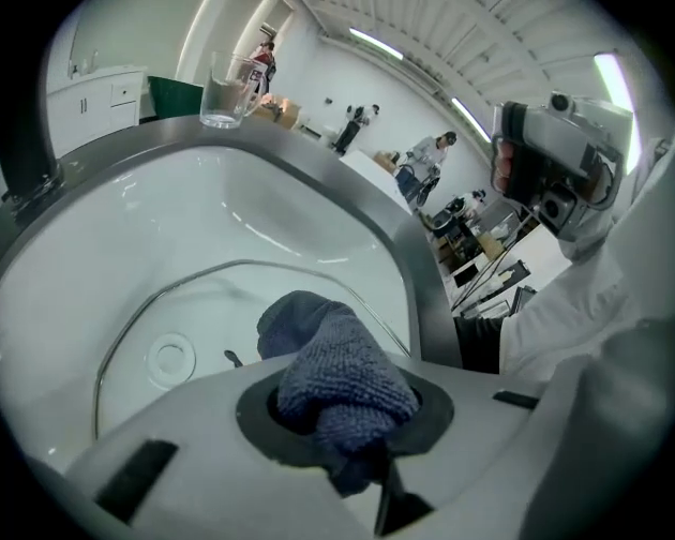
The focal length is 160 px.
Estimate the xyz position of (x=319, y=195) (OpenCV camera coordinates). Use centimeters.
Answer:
(-2.5, -10.6, 21.7)

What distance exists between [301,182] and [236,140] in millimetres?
115

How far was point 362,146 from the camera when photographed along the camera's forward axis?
3.952 metres

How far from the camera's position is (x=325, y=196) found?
8.59 inches

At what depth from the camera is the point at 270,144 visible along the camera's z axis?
20.6 cm

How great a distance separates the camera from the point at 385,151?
3927mm

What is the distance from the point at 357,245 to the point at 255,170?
182 mm

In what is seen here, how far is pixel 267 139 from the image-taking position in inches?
8.29

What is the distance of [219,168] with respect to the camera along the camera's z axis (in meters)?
0.167

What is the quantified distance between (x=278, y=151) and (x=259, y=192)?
71 mm

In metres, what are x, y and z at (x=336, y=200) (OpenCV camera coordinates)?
(-0.001, -0.100, 0.222)

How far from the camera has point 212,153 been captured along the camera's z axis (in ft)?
0.500

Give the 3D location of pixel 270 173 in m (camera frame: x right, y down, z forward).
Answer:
(-0.094, -0.136, 0.196)

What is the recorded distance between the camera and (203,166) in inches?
5.91

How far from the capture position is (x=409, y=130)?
328.3 cm
